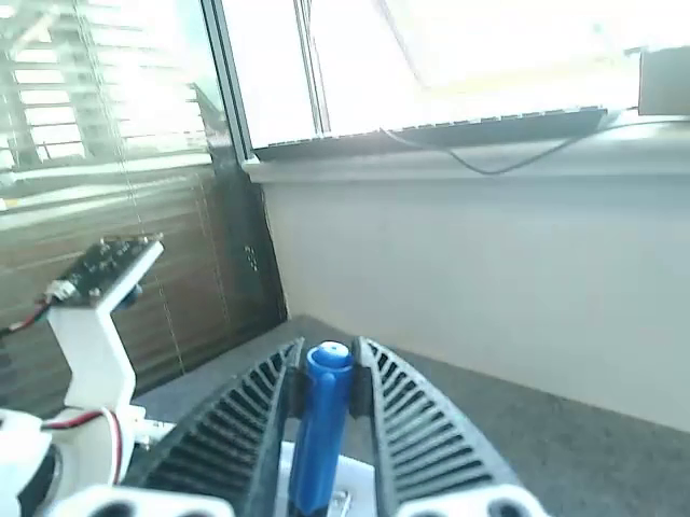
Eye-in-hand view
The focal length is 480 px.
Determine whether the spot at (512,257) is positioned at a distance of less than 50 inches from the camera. Yes
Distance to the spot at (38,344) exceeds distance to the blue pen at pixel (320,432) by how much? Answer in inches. 21.9 inches
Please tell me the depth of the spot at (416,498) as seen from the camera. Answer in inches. 3.1 inches
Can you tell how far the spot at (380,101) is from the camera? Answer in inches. 40.7 inches
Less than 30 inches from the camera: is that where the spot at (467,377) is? Yes
